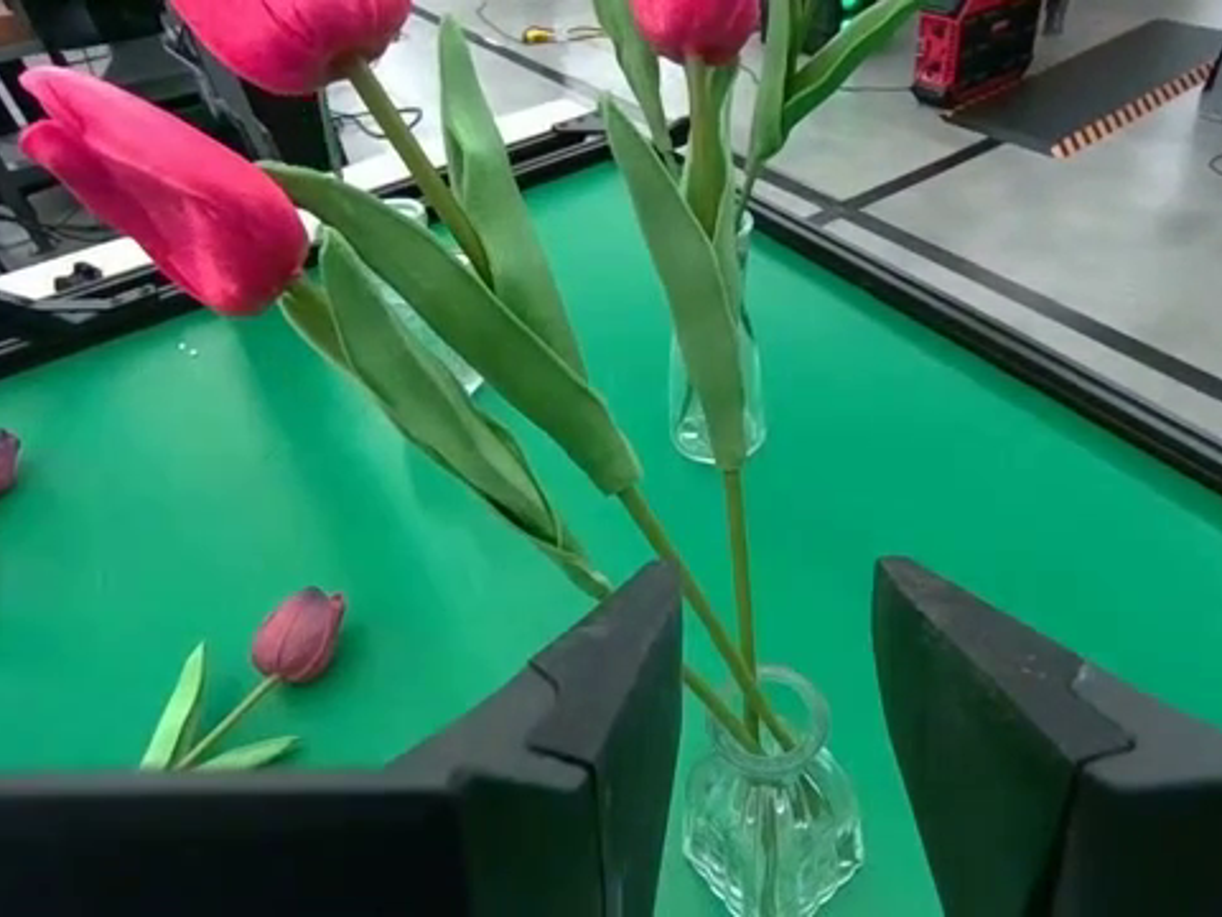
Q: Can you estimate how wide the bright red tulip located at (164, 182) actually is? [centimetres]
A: 2.2 cm
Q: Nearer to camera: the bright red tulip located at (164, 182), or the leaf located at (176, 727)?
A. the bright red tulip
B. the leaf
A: A.
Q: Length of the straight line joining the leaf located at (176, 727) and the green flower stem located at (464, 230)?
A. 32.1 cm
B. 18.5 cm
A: A.
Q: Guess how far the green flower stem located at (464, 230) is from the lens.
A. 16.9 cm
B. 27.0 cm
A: A.
